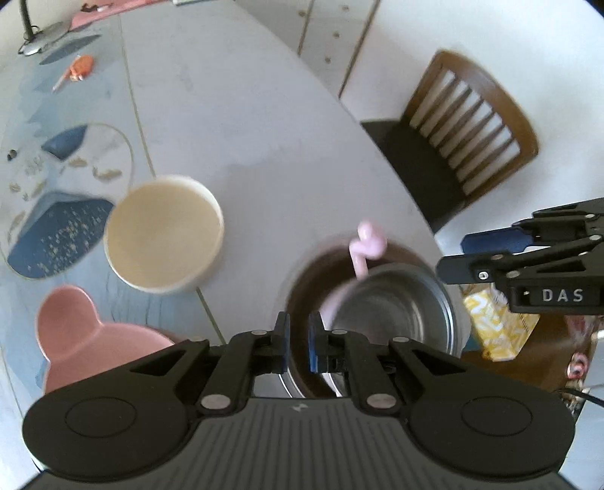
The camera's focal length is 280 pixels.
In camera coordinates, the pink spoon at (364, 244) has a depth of twenty-three centimetres.
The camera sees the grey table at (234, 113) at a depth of thirty-seven centimetres.
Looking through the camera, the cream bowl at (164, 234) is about twenty-eight centimetres away.
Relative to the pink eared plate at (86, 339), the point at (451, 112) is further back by sixty-one centimetres.
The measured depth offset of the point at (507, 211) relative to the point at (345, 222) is forty-six centimetres.
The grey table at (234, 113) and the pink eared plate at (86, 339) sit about thirty-four centimetres from each other.
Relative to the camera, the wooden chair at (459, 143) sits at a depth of eighty-three centimetres.
